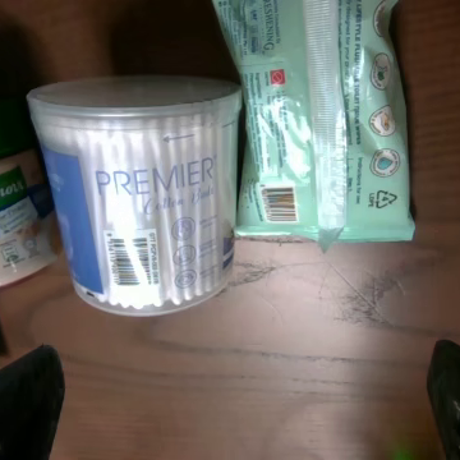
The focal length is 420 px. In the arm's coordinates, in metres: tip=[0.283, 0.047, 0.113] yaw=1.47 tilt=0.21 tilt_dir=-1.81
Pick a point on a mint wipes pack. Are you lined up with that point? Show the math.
Mint wipes pack: pixel (313, 185)
Where the gripper would land: (286, 216)
Offset right in the picture ≈ 0.011 m
Offset up in the picture ≈ 0.017 m
Picture right, in the arm's axes = (cos(yaw), sin(yaw)) = (cos(1.47), sin(1.47)) = (0.101, 0.995)
Picture up, in the arm's axes = (-sin(yaw), cos(yaw)) = (-0.995, 0.101)
Move = offset right · picture right + offset up · picture up = 0.011 · (0.101, 0.995) + 0.017 · (-0.995, 0.101) = (-0.016, 0.013) m
New position = tip + move = (0.283, 0.047) + (-0.016, 0.013) = (0.267, 0.060) m
Distance to move = √((-0.016)² + 0.013²) = 0.021 m
Lined up (within 0.02 m)? 0.021 ≥ 0.02, so no
